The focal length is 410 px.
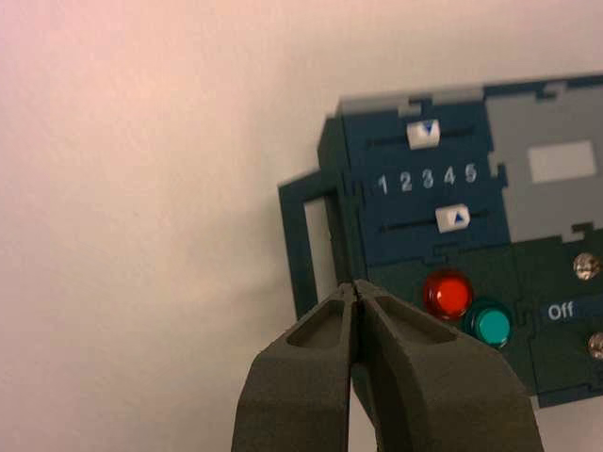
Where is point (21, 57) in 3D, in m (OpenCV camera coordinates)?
(-0.221, -0.134, 0.335)

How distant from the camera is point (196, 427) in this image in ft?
1.063

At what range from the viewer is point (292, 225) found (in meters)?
0.271

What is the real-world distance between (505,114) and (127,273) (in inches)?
11.98

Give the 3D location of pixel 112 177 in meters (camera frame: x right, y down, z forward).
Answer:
(-0.149, -0.039, 0.332)

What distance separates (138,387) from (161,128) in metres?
0.205

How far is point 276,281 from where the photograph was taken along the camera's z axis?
0.328 m

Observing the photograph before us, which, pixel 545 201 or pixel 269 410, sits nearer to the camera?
pixel 269 410

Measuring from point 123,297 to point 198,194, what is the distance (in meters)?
0.099

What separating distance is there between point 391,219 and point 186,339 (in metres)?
0.186

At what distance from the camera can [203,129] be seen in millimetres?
335

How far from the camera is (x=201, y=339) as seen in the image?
325 mm

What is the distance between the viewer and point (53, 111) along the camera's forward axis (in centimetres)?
33.3

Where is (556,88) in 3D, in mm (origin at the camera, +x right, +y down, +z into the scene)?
(180, -97, 275)

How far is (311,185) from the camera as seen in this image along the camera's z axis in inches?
10.70

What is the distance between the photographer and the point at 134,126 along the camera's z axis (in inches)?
13.16

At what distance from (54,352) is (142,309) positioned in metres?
0.073

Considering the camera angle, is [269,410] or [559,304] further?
[559,304]

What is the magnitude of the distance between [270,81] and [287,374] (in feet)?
1.008

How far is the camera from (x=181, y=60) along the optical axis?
13.29 inches
